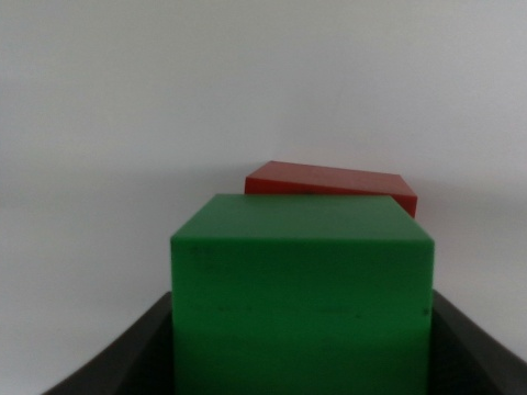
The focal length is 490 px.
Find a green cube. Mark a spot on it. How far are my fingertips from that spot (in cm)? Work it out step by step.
Where the fingertips would meet: at (307, 334), depth ≈ 11.9 cm
Green cube: at (301, 269), depth ≈ 9.8 cm
Forward = object depth - fingertip depth = 9.8 - 11.9 = -2.1 cm
Right of the fingertips ≈ -0.2 cm
Down from the fingertips ≈ -1.8 cm
Total distance = √(forward² + right² + down²) = √((-2.1)² + (-0.2)² + (-1.8)²) = 2.8 cm
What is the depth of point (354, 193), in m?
0.154
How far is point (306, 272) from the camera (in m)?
0.098
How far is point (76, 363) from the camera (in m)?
0.203
